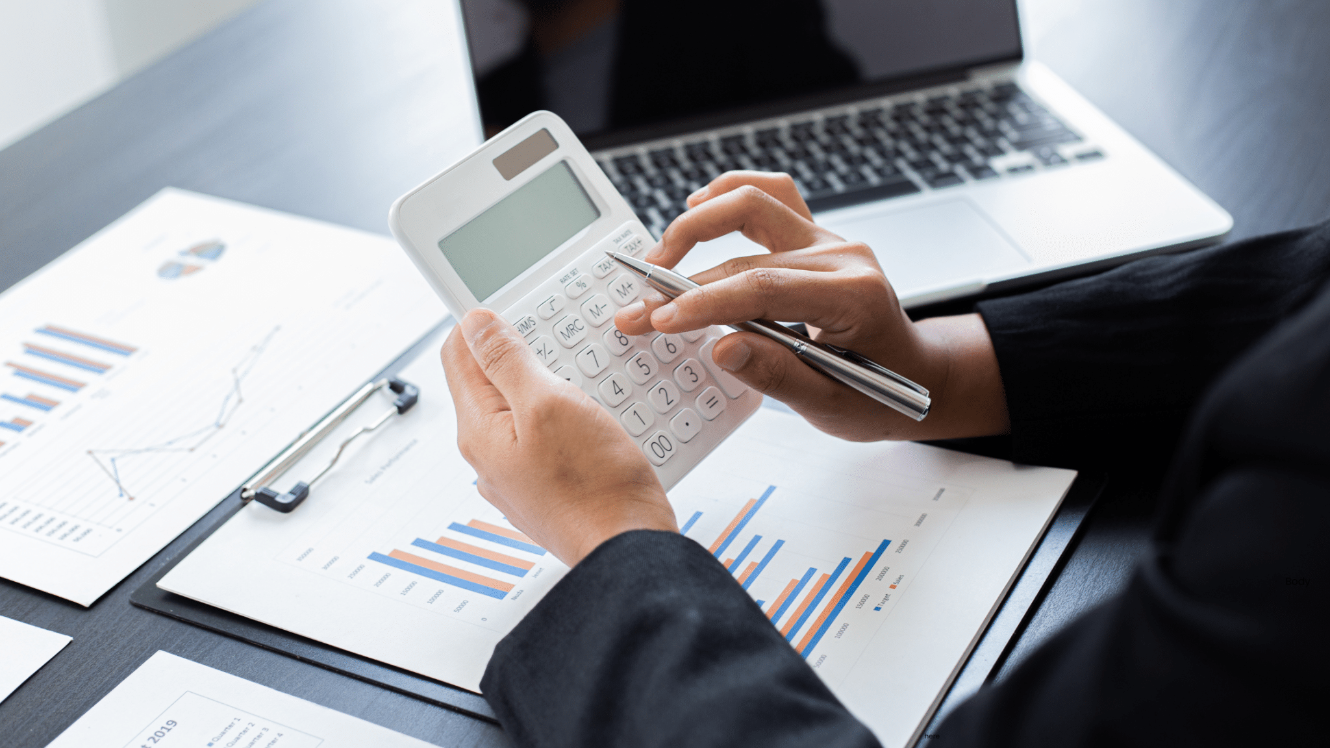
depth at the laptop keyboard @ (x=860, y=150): 69.6 centimeters
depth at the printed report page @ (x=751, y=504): 50.9 centimeters
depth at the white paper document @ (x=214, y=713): 44.9 centimeters
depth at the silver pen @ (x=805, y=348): 48.6 centimeters
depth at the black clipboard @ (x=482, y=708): 44.3 centimeters
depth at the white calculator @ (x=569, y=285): 50.9 centimeters
